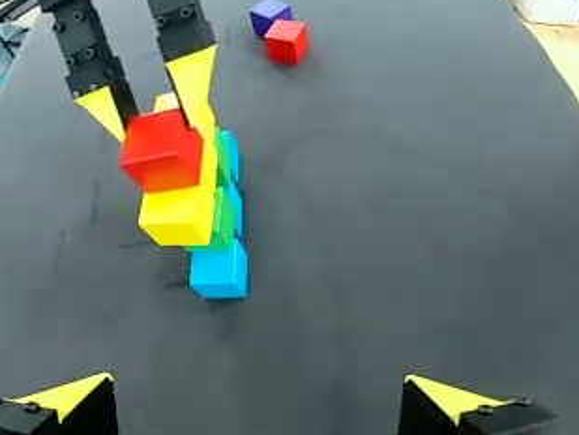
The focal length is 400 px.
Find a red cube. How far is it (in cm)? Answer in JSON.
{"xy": [160, 149], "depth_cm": 17.6}
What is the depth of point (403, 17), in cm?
35.2
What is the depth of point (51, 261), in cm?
30.9
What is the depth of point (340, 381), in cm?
22.8
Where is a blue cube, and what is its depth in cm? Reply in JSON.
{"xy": [220, 270], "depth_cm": 24.1}
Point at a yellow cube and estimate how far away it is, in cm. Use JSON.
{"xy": [177, 218], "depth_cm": 19.4}
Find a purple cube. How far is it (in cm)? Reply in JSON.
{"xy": [268, 8], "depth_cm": 34.6}
